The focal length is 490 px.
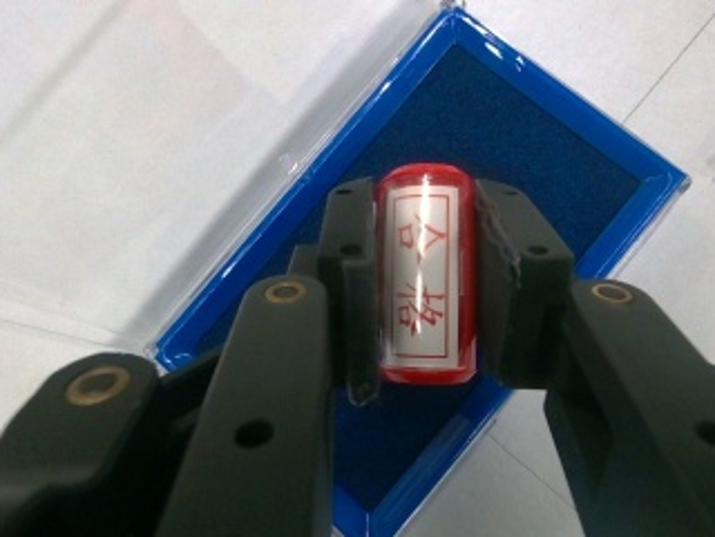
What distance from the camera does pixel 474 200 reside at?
0.109 meters

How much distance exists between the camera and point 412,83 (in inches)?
5.40

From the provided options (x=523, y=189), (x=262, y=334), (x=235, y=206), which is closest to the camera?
(x=262, y=334)

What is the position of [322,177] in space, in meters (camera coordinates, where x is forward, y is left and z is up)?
(0.137, 0.009, 0.025)

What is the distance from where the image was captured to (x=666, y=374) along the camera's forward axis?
0.197ft

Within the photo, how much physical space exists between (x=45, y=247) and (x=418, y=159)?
0.124 m

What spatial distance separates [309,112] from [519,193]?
0.262 feet

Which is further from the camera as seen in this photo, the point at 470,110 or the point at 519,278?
the point at 470,110

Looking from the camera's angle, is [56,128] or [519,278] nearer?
[519,278]

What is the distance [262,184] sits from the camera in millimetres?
156

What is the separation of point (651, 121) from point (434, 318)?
100 millimetres

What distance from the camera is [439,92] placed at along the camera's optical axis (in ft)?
0.449

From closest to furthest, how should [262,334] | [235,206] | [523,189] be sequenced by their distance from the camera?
[262,334] < [523,189] < [235,206]

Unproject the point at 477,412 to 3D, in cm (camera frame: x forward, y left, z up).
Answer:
(12.6, -3.2, -3.8)

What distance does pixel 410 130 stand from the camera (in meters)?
0.137

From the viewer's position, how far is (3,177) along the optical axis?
0.547ft

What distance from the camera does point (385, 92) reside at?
0.135 m

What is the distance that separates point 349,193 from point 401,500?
0.080 m

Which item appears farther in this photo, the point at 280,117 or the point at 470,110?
the point at 280,117

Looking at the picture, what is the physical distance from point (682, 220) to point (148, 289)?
16.5 cm

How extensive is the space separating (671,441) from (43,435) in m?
0.070

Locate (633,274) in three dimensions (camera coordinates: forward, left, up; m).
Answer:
(0.138, -0.082, -0.002)

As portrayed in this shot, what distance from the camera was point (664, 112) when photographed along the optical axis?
141 millimetres
